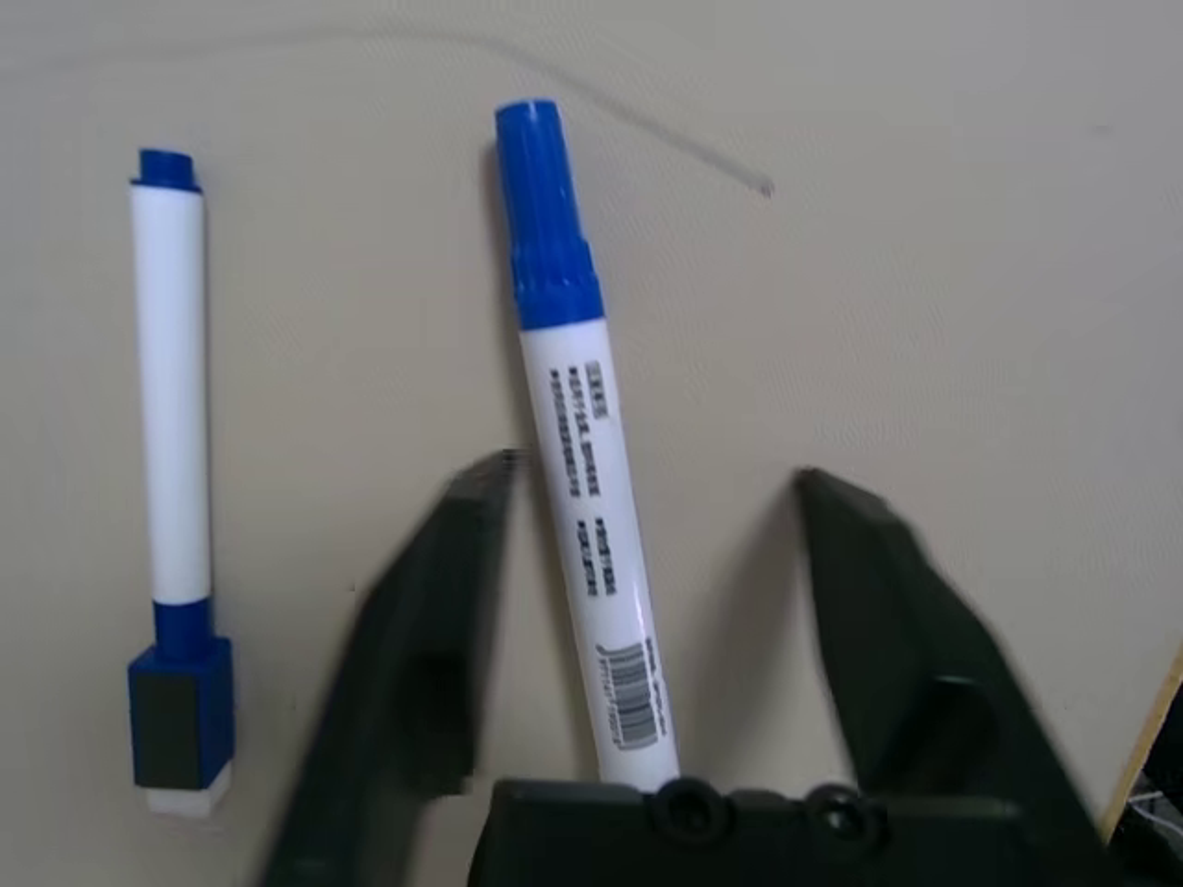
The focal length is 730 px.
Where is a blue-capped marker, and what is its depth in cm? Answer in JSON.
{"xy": [557, 287], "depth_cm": 11.5}
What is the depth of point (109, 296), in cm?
12.8
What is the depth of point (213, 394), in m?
0.132
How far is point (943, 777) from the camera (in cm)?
8.1
